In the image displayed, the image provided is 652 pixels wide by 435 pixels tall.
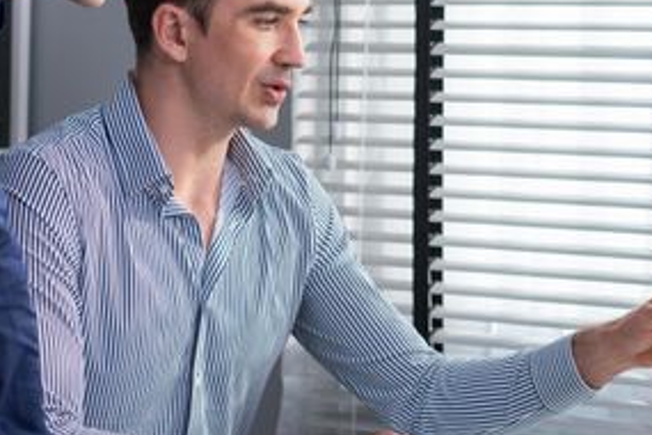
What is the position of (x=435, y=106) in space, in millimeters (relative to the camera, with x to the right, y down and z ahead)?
(171, -172, 3400)

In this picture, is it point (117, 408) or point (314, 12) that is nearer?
point (117, 408)

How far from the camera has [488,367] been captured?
2.64m

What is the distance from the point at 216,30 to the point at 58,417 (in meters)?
0.53

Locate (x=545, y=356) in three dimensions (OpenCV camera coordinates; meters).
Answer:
(0.26, 0.16, 2.60)

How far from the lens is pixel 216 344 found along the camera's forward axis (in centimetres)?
256

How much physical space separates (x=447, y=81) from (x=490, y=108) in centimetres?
9

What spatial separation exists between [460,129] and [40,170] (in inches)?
42.2

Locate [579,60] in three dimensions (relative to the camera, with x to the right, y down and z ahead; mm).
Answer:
(381, -235, 3276)

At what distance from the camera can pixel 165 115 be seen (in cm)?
255

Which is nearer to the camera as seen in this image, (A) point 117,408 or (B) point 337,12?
(A) point 117,408

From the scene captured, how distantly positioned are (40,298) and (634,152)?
1.14m

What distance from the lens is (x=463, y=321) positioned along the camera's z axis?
3.39 m

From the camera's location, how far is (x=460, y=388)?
264 centimetres

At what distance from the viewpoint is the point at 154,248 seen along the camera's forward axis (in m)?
2.50

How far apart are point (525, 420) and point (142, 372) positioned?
464mm

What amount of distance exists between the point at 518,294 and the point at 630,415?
0.25 m

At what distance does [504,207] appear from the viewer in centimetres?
334

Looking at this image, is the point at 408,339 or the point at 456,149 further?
the point at 456,149

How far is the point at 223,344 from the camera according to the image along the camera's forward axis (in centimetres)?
257

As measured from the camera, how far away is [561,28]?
10.7 ft
